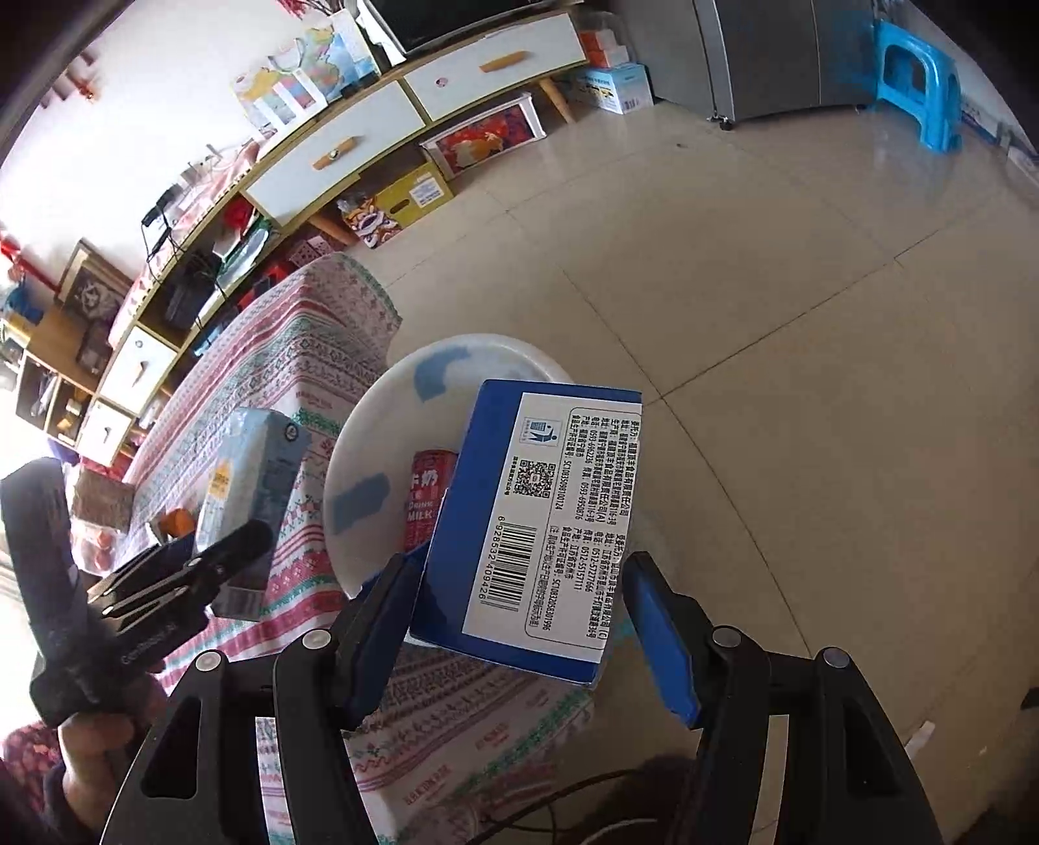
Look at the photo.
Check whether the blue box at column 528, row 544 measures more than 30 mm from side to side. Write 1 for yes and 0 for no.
1
